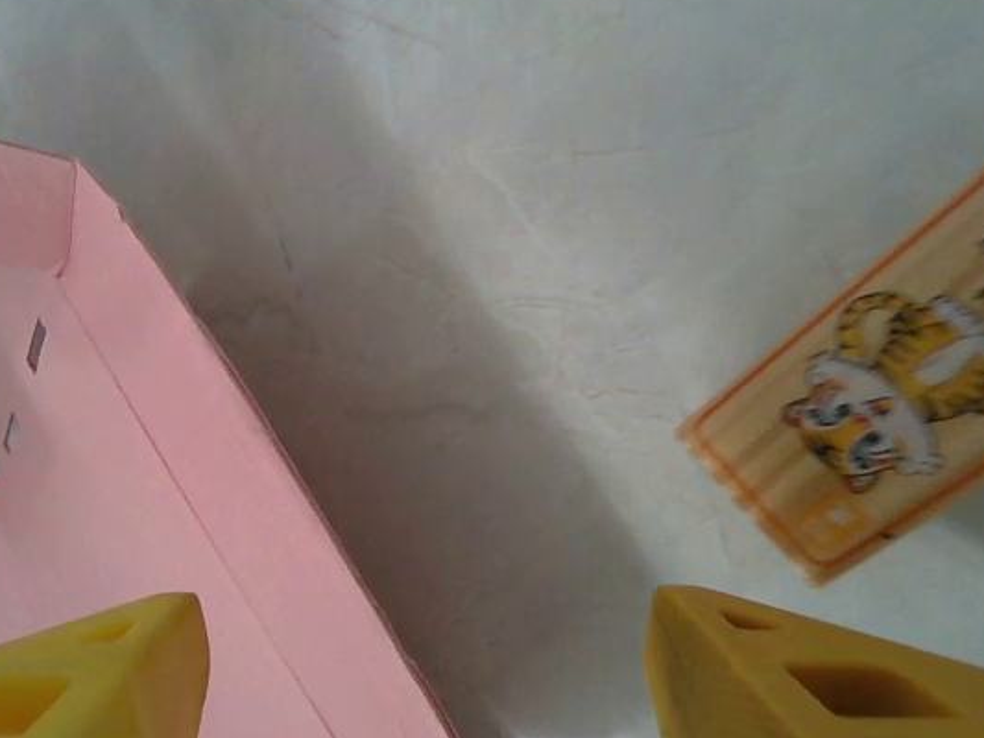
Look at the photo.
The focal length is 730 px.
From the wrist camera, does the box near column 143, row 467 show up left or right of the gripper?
left
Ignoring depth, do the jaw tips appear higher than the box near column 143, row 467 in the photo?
no
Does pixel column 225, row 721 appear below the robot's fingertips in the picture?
yes
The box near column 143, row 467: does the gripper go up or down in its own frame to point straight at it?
down
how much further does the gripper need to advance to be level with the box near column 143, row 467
71 millimetres
